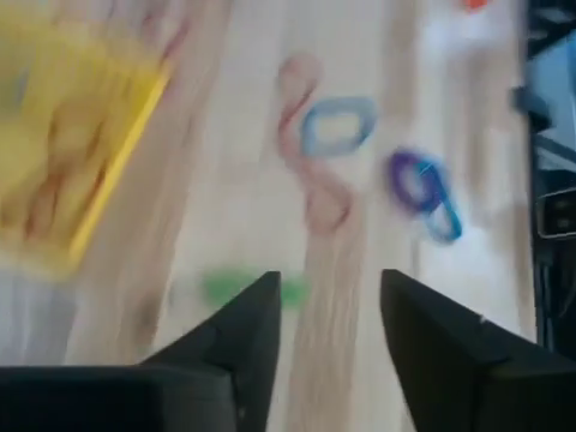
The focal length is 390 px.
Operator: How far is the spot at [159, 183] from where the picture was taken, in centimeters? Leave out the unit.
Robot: 24.8
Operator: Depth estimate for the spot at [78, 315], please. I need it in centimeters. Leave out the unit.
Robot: 21.5
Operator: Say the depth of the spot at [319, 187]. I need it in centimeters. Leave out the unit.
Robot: 29.1
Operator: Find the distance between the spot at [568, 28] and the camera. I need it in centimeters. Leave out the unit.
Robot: 62.5
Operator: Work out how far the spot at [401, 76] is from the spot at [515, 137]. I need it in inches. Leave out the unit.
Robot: 5.7
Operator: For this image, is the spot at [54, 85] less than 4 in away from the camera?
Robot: no
